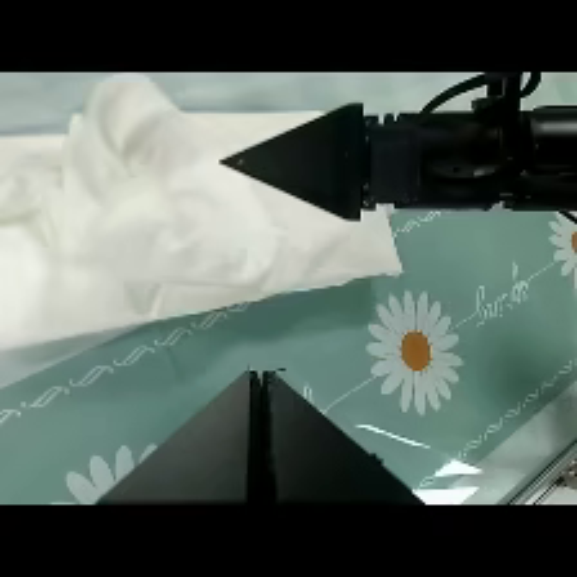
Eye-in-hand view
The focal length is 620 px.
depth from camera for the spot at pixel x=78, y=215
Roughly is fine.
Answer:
That's 458 mm.
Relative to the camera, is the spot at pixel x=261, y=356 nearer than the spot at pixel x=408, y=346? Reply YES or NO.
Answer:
YES
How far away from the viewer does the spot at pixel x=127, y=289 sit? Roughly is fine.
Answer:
Its depth is about 465 mm.
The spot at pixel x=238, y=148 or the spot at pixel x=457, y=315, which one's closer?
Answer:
That's the spot at pixel x=238, y=148.
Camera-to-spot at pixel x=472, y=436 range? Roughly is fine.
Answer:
The camera is 608 mm from the spot at pixel x=472, y=436.
